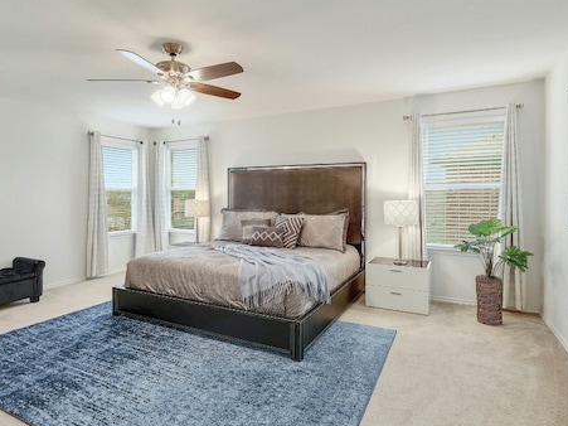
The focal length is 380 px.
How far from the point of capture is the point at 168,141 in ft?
22.0

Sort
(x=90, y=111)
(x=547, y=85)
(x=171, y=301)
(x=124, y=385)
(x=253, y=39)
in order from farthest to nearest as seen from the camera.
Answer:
(x=90, y=111) > (x=547, y=85) > (x=171, y=301) > (x=253, y=39) > (x=124, y=385)

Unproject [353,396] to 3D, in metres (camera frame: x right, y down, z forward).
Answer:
(0.45, 1.21, 2.51)

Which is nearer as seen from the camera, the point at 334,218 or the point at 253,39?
the point at 253,39

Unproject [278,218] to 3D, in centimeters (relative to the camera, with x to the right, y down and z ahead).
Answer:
(-9, 8, 516)

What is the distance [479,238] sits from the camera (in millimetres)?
4557

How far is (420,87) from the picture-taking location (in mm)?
4535

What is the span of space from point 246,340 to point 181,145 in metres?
4.35

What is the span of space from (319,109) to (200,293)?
128 inches

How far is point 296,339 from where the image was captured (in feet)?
9.86

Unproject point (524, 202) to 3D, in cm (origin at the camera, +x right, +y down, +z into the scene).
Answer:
(267, -11, 448)

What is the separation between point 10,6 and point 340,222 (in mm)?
3857

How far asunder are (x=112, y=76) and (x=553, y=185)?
462 centimetres

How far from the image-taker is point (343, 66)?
3723 mm

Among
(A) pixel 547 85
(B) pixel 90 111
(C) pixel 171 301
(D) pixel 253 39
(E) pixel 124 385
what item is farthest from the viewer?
(B) pixel 90 111

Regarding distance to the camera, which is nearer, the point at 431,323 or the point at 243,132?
the point at 431,323

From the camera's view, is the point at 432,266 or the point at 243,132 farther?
the point at 243,132

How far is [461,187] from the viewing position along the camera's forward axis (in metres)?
4.78

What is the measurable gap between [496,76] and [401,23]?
1.93m

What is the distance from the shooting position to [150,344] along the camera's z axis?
10.5 feet

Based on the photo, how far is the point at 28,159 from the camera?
4843 millimetres

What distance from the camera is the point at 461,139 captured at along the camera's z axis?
15.7 feet

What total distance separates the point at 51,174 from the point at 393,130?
15.6ft
